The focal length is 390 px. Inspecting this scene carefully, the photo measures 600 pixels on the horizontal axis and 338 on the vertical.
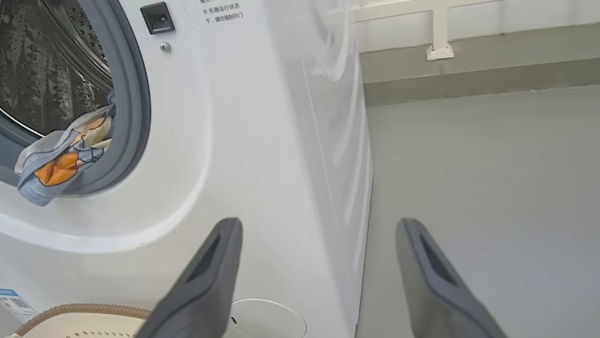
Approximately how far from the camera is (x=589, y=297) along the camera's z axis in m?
0.496

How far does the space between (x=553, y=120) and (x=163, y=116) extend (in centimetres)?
80.1

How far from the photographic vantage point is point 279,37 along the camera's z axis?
0.919 feet

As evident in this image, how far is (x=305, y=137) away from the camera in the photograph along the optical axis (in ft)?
1.091

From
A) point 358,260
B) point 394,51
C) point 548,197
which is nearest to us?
point 358,260

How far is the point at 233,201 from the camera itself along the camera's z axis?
375 millimetres

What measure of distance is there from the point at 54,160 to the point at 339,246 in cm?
33.0

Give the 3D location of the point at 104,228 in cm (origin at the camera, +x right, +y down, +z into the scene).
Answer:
(-23.6, 7.2, 47.1)

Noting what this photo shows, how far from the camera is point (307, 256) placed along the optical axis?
0.403 meters

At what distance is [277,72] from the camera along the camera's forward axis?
0.287m

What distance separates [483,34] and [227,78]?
101.0 centimetres

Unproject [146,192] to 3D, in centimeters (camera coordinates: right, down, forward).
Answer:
(-16.4, 2.5, 41.9)

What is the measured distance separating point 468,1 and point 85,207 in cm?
94.6

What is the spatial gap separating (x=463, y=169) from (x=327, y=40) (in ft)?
1.527

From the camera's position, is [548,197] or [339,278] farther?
[548,197]

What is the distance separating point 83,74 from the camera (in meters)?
0.608

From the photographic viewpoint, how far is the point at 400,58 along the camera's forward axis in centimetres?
106.9

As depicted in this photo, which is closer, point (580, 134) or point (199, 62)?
point (199, 62)

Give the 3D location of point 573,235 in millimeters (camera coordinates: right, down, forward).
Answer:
(413, 100, 576)

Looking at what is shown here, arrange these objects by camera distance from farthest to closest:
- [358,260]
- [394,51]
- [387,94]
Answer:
[394,51]
[387,94]
[358,260]

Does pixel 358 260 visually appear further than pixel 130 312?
Yes

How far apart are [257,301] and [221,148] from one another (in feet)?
0.739

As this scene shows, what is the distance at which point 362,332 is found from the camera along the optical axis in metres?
0.536
